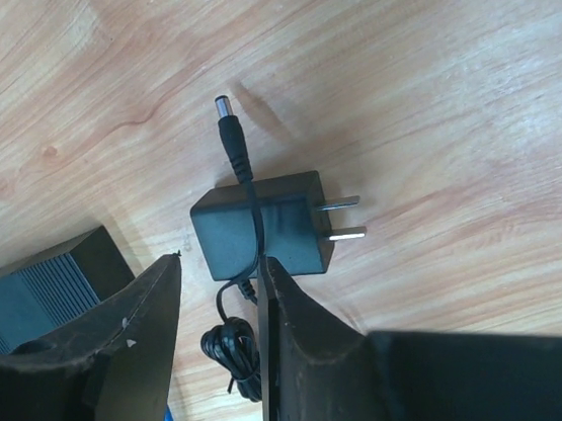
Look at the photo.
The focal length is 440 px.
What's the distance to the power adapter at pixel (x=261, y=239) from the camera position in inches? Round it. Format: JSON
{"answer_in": 6}

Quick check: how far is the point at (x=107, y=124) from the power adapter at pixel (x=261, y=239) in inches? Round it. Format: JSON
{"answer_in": 4}

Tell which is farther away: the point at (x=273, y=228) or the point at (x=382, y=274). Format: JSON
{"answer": "point at (x=382, y=274)"}

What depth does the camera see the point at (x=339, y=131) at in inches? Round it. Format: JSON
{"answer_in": 7}

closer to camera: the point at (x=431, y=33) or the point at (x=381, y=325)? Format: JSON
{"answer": "point at (x=431, y=33)"}

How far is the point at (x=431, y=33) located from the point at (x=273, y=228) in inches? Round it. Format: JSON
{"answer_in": 3}

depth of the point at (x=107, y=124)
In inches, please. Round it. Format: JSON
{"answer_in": 8}

